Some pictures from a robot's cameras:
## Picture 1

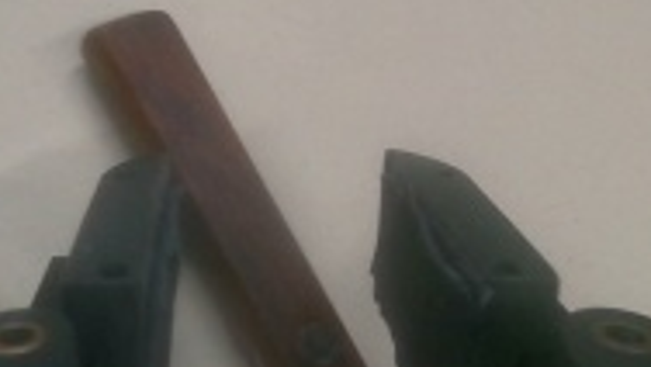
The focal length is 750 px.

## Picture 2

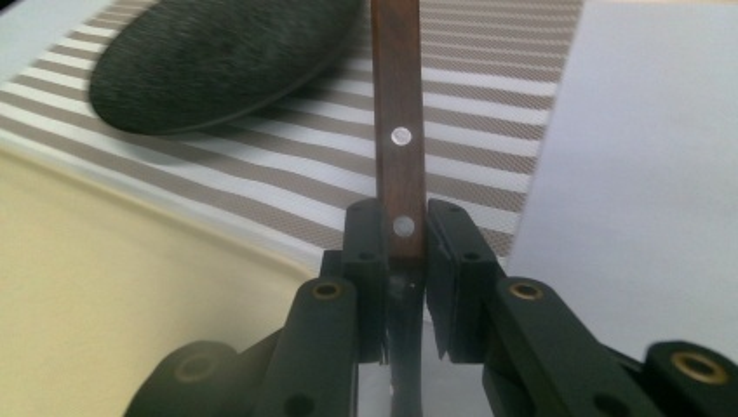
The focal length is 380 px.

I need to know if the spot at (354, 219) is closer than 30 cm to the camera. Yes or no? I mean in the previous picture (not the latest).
yes
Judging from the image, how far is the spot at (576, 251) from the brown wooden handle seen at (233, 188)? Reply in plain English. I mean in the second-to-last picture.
approx 8.6 cm
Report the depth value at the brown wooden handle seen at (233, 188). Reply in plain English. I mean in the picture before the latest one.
Estimated at 9.8 cm.
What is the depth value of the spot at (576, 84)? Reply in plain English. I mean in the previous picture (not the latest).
18.5 cm, roughly.
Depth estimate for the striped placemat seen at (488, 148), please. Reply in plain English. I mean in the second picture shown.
Close to 18.6 cm.
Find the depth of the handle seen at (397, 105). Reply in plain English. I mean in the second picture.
9.1 cm.
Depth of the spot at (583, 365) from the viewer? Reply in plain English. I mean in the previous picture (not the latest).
Its depth is about 6.9 cm.
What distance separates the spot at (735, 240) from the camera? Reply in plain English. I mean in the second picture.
14.0 cm or so.
